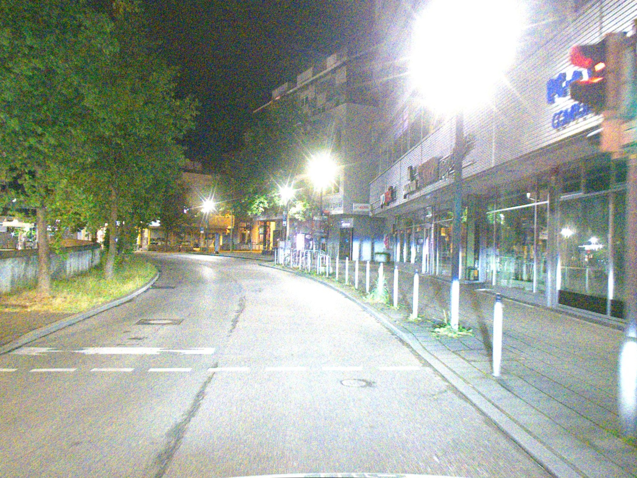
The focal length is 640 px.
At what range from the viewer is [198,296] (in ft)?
60.1

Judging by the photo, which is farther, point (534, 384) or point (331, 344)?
point (331, 344)

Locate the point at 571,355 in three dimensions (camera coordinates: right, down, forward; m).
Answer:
(3.33, 1.46, 8.45)

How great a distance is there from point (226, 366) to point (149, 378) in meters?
1.07

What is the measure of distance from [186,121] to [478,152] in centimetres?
1090

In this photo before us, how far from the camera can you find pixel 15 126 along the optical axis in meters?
12.9

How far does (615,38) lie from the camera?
4.88m

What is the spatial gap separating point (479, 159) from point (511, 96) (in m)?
2.49

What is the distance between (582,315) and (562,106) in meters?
4.41

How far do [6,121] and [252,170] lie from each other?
107 ft

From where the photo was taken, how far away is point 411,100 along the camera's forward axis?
25.4 meters

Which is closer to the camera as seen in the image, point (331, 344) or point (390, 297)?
point (331, 344)

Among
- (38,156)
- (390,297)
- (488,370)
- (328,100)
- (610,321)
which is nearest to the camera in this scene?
(488,370)

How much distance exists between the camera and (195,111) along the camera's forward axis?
22.6 meters

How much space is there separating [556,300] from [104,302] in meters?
10.5

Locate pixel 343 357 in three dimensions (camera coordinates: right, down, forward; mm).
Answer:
(344, 1523, 8694)

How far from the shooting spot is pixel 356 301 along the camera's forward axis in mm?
16400

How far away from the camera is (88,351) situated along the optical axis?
9.07 meters

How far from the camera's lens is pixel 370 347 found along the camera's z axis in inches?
371

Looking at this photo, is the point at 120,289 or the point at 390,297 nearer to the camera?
the point at 390,297

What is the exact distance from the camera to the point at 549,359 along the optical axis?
823 centimetres

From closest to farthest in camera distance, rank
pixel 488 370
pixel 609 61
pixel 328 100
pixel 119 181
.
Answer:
pixel 609 61 → pixel 488 370 → pixel 119 181 → pixel 328 100

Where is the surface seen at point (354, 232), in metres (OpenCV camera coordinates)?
(2.70, -0.47, 47.33)
